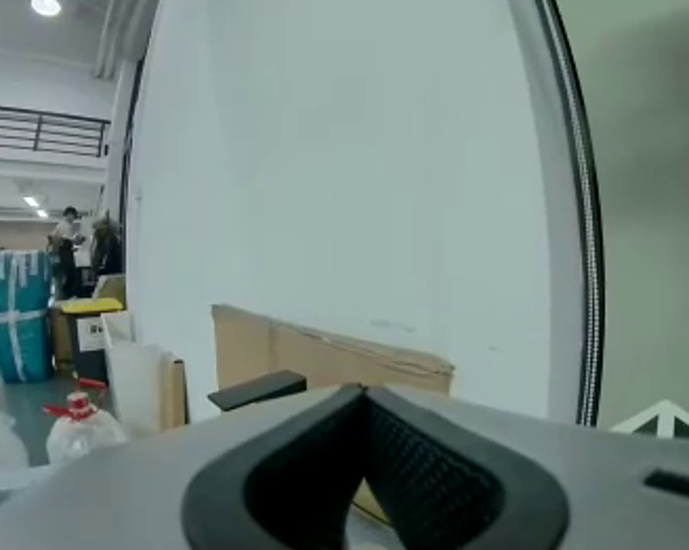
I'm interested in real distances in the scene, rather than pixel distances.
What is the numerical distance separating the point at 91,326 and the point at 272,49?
7.026 ft

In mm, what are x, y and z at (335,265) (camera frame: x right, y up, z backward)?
(-13, 12, -422)

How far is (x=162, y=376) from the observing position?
1132 millimetres

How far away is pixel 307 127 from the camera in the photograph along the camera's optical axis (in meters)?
0.457

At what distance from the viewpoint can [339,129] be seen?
0.401m

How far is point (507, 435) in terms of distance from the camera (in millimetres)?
73

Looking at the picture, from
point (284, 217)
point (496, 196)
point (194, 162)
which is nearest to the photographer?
point (496, 196)

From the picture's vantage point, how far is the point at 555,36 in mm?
345

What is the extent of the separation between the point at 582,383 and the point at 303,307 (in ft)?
1.406

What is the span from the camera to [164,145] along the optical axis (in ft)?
4.022

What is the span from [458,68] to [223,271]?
0.634 m

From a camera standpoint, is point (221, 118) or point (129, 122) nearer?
point (221, 118)

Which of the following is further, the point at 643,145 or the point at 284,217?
the point at 284,217

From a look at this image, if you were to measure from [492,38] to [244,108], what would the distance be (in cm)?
56.1

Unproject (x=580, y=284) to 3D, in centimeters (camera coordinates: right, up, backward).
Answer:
(32.3, -2.1, -37.2)

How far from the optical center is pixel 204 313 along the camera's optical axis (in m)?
0.826

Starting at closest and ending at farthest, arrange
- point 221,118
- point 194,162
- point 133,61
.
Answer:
1. point 221,118
2. point 194,162
3. point 133,61

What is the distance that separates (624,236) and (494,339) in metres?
0.281

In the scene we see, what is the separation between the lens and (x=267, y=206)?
0.554 metres

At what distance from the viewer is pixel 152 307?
1.407m

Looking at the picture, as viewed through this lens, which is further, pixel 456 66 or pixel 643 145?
pixel 643 145

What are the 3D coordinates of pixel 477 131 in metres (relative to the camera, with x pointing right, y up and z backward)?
(0.120, 0.128, -0.252)

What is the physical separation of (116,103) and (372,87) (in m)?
6.609
